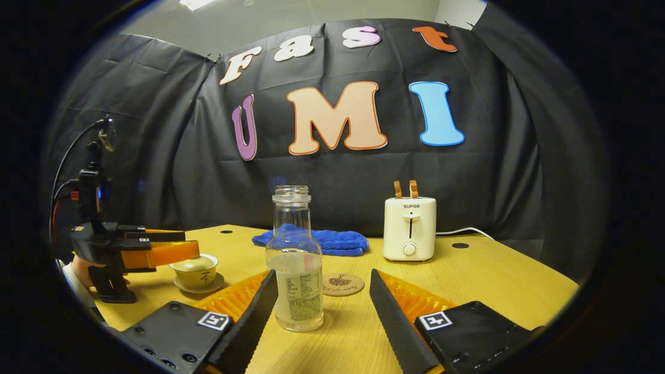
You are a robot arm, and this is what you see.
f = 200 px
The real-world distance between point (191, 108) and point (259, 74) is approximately 630 millimeters.
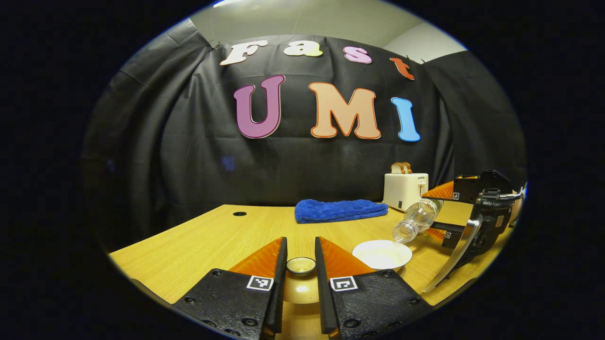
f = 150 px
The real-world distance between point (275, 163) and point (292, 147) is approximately 109 millimeters.
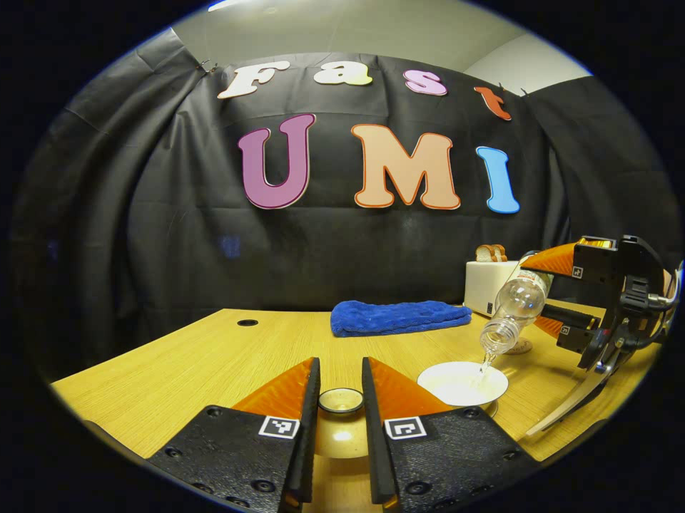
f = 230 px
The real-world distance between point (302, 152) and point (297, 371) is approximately 600 millimeters.
